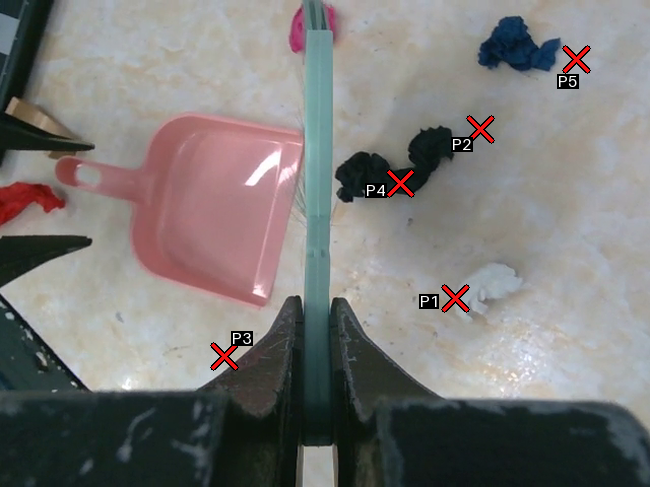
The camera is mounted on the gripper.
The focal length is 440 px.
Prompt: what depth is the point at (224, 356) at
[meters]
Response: 0.370 m

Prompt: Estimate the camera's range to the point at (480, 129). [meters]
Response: 0.308 m

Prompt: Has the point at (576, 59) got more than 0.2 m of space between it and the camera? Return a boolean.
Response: true

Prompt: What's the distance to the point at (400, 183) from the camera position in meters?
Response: 0.317 m

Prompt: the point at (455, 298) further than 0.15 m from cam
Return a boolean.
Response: true

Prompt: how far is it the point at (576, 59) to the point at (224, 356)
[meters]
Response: 0.344 m

